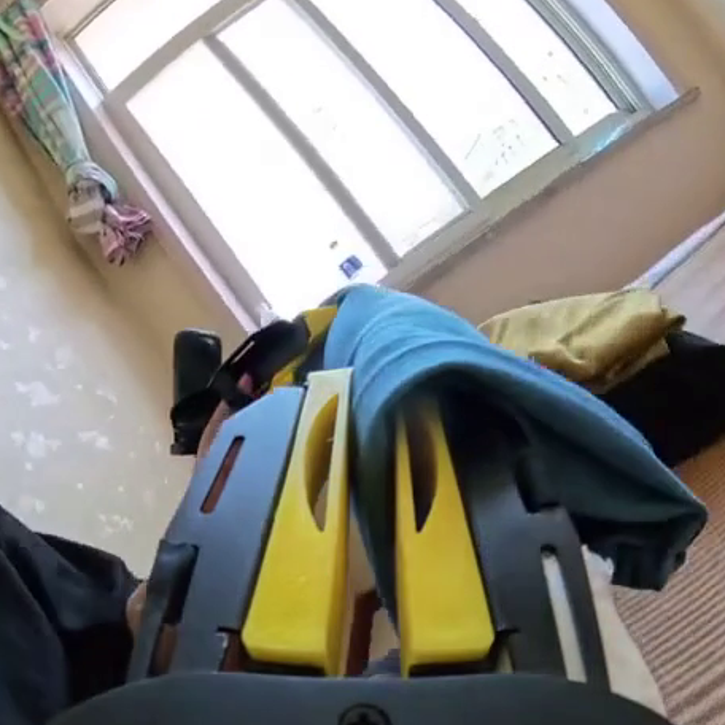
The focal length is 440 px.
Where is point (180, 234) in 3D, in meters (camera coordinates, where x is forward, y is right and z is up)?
(1.404, -0.613, 0.434)

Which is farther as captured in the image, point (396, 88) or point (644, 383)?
point (396, 88)

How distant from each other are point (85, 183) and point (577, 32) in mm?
1806

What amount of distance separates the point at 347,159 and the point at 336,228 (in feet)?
0.788

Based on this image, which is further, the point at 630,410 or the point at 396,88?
the point at 396,88

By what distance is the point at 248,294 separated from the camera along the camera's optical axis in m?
1.474

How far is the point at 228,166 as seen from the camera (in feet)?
4.784

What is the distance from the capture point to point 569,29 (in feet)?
4.229

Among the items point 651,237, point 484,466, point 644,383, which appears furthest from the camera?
point 651,237

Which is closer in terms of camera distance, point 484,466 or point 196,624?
point 196,624

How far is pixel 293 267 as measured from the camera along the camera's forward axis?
1472 millimetres

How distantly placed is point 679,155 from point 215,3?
176.4 cm

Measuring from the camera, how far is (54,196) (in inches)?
53.48

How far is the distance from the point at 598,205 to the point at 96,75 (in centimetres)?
197.8

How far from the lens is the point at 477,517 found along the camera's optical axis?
7.5 cm

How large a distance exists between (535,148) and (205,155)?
3.782 ft

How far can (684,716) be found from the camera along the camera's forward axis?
182mm

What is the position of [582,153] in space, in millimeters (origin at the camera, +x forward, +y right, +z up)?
(1240, 698, 674)

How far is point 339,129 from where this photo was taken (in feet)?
4.632

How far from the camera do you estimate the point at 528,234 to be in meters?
1.282

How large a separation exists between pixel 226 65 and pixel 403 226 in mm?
910

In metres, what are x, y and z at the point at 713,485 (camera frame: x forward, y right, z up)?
(0.339, 0.337, -0.114)

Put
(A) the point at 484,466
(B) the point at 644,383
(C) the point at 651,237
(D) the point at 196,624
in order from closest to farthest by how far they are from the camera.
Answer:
1. (D) the point at 196,624
2. (A) the point at 484,466
3. (B) the point at 644,383
4. (C) the point at 651,237
